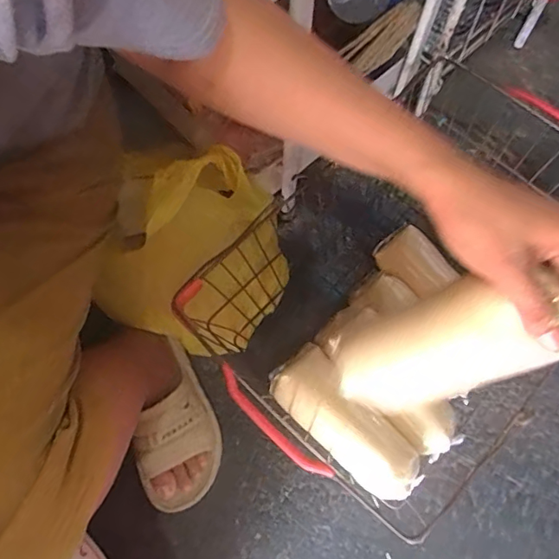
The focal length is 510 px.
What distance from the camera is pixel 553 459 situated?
64.5 cm

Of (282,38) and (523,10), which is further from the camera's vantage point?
(523,10)

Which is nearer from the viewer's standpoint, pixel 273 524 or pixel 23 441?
pixel 23 441

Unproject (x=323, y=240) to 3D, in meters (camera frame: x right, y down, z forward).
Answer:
(0.066, -0.059, 0.761)

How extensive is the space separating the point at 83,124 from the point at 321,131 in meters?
0.208

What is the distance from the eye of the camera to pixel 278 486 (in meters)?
0.635

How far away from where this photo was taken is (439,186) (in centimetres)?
27.3

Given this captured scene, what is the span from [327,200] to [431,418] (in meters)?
0.392

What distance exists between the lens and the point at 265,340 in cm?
74.2

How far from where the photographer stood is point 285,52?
0.287 meters

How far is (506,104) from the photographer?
0.611 meters

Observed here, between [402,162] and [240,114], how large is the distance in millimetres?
105

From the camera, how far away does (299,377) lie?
50.3cm

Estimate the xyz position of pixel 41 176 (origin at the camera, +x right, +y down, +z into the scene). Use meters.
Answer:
(-0.162, -0.070, 0.344)

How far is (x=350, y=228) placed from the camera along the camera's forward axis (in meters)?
0.768

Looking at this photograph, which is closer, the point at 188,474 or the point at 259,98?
the point at 259,98

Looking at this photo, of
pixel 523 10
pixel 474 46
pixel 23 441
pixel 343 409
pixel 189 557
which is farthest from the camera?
pixel 523 10

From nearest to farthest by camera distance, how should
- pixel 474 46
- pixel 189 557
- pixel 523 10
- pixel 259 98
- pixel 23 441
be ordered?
pixel 23 441 < pixel 259 98 < pixel 189 557 < pixel 474 46 < pixel 523 10

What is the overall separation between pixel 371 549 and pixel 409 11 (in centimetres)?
63.5

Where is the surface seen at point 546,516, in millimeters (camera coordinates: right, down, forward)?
(330, 293, 626)

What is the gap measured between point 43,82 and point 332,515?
21.92 inches

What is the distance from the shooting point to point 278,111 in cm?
30.0

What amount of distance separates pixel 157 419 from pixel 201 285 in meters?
0.185
